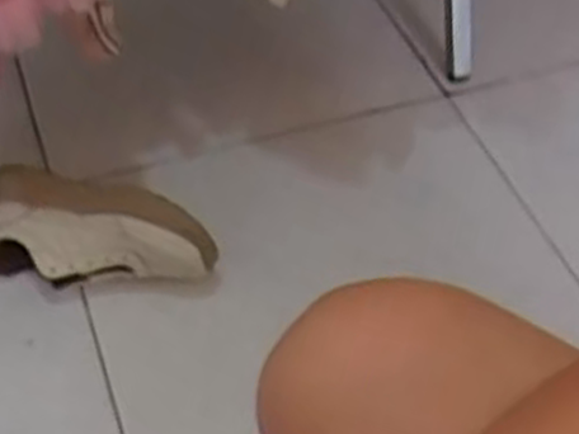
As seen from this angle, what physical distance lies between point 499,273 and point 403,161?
17.4 centimetres

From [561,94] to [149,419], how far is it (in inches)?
26.14

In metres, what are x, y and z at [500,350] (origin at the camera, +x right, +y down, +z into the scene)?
(0.083, 0.053, 0.395)

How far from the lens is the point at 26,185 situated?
101.8 centimetres

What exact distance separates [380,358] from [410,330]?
0.057ft

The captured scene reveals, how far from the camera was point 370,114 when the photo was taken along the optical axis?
3.782 ft

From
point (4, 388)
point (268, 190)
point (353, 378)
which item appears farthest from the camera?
point (268, 190)

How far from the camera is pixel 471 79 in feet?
4.08

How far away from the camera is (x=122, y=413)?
3.052 feet

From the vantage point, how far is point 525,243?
109.2 centimetres

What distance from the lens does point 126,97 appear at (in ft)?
3.81

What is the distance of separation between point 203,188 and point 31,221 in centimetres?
18.1

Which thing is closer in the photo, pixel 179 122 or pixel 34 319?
pixel 34 319

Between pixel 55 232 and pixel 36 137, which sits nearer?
pixel 55 232

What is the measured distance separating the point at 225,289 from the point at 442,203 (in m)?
0.28

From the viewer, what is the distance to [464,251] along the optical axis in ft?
3.60

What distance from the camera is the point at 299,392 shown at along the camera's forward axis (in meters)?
0.41

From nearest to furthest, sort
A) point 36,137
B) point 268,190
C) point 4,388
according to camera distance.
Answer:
point 4,388, point 268,190, point 36,137

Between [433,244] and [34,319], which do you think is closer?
[34,319]

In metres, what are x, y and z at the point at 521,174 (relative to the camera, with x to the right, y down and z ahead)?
(0.272, -0.050, 1.177)

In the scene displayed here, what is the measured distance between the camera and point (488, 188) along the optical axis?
3.770ft

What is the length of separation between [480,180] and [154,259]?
0.40 metres

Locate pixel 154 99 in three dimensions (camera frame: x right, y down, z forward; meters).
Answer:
(-0.155, -0.134, 1.158)
